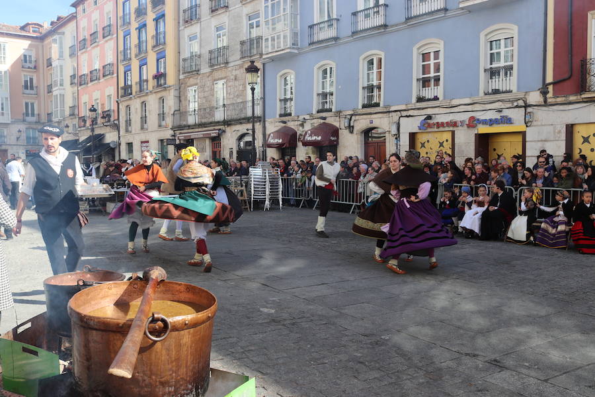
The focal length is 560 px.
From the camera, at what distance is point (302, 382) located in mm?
3852

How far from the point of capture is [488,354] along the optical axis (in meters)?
4.45

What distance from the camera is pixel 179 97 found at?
33688mm

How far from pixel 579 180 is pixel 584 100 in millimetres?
3526

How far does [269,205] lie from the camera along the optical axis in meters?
17.4

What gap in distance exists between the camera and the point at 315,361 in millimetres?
4246

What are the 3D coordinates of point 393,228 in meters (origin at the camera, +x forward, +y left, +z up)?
(7.83, -1.34, -0.42)

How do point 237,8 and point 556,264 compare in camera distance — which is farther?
point 237,8

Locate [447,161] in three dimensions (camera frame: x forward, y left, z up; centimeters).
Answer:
(1512, -406, 101)

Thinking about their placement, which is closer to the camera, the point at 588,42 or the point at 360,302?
the point at 360,302

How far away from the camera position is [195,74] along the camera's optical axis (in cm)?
3184

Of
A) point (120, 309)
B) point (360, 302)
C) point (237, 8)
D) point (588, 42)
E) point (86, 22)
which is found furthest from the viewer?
point (86, 22)

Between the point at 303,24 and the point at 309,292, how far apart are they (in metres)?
19.5

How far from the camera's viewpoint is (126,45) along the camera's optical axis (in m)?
39.5

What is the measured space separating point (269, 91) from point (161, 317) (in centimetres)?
2458

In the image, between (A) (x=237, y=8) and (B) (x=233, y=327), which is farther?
(A) (x=237, y=8)

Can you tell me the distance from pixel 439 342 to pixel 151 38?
34.8 meters

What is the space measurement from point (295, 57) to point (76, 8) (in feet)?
100

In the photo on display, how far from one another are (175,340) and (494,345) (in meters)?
3.15

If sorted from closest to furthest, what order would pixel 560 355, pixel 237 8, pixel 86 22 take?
pixel 560 355 < pixel 237 8 < pixel 86 22

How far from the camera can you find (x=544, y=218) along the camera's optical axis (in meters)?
10.8

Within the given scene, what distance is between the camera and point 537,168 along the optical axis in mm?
13766

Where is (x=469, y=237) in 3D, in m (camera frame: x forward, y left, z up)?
(11.52, -3.52, -0.79)
